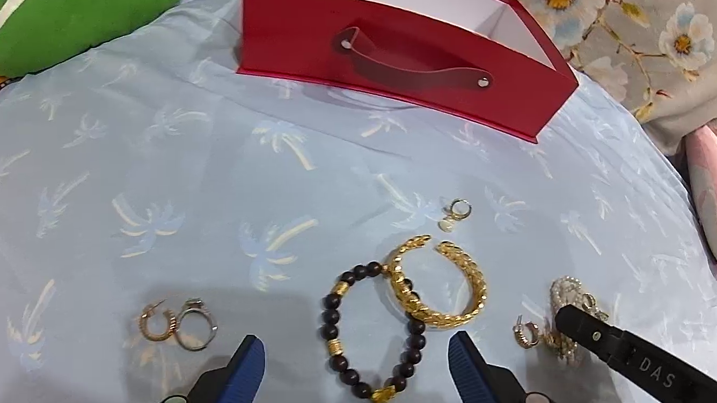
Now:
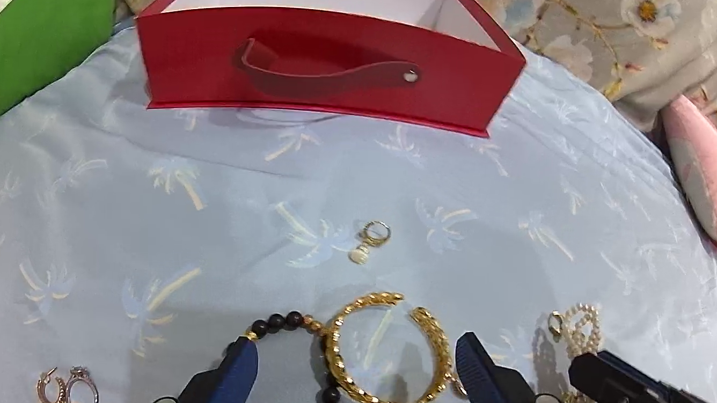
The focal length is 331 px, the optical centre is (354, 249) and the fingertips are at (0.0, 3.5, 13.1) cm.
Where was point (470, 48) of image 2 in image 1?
[535, 65]
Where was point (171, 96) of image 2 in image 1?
[262, 65]
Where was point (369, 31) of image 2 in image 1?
[452, 38]
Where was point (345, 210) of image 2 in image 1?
[431, 187]
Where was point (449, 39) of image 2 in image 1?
[518, 55]
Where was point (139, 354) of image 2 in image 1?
[260, 289]
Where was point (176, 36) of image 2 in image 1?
[278, 11]
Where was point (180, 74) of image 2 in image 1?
[277, 47]
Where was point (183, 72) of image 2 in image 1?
[281, 45]
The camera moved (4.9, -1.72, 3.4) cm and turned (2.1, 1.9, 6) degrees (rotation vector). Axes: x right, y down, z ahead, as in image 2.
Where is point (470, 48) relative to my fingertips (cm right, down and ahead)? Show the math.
Match in image 1: (535, 65)
Lens distortion: too large to triangulate
Depth ≈ 21.3 cm
Right of the camera ≈ 9.1 cm
Down from the camera ≈ -15.9 cm
From the fingertips = (right, down, depth) − fingertips = (9.1, -15.9, 21.3) − (0.0, 3.5, 13.1) = (9.1, -19.4, 8.2) cm
Between the fingers? no
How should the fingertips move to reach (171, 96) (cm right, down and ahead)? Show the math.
Match in image 1: (262, 65)
Lens distortion: too large to triangulate
Depth ≈ 23.6 cm
Right of the camera ≈ -16.1 cm
Down from the camera ≈ -13.5 cm
From the fingertips = (right, down, depth) − fingertips = (-16.1, -13.5, 23.6) − (0.0, 3.5, 13.1) = (-16.1, -17.0, 10.5) cm
Between the fingers? no
